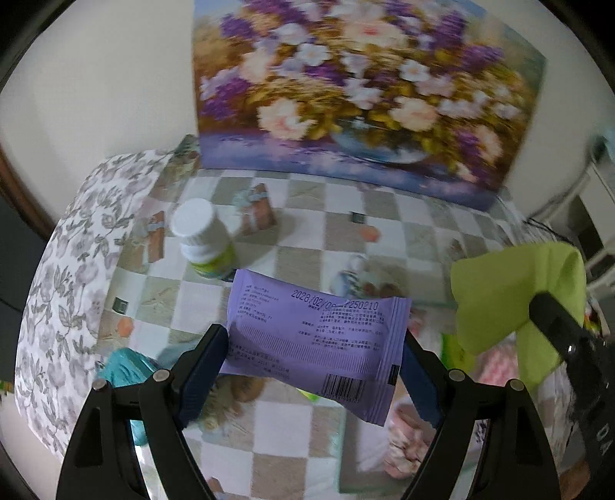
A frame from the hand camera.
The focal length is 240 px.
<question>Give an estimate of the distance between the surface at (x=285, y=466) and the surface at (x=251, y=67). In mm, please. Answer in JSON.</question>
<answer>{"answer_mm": 524}</answer>
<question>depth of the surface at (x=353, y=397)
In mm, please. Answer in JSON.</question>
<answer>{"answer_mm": 90}</answer>
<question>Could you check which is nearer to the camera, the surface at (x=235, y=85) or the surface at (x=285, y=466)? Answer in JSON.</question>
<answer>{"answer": "surface at (x=285, y=466)"}</answer>
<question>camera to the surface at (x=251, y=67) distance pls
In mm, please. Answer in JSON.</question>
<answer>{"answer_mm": 249}</answer>
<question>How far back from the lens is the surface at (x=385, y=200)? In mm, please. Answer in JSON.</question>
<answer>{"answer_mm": 377}</answer>
